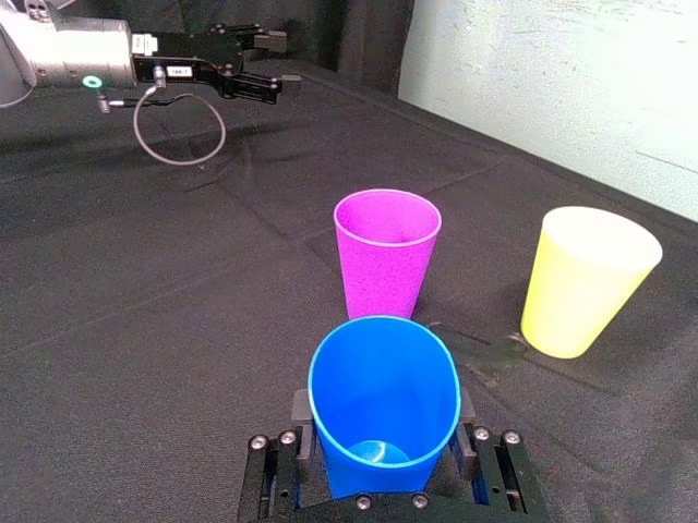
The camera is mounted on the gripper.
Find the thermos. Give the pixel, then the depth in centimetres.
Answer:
I don't see the thermos anywhere in the frame.
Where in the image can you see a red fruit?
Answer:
I can't see the red fruit here.
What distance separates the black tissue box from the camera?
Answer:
I can't spot any black tissue box.
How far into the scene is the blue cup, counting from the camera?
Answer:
19.3 cm
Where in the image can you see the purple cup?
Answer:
(387,262)
